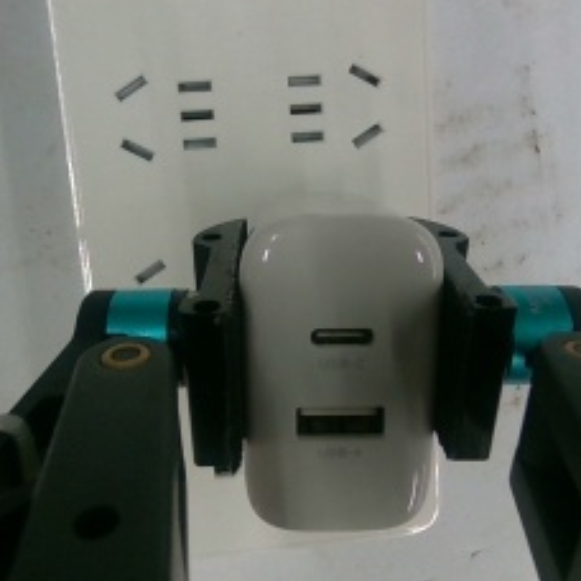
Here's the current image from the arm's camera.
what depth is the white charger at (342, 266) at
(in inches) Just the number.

3.6

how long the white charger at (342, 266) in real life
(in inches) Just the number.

2.3

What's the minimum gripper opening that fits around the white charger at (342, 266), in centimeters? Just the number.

3.2

